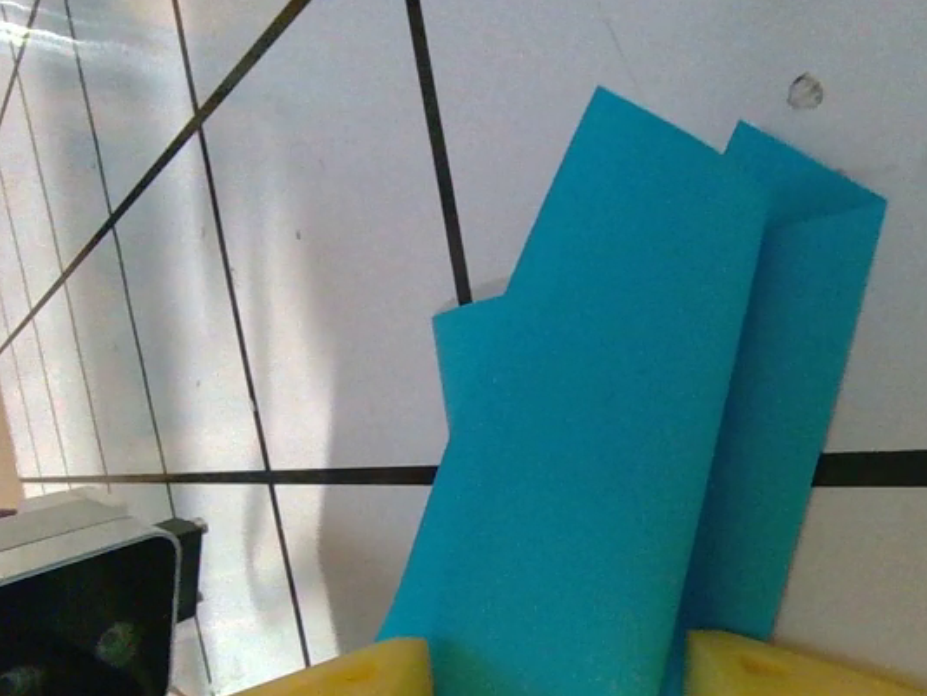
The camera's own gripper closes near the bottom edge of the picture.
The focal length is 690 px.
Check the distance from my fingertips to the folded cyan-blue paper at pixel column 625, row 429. 3.7 cm
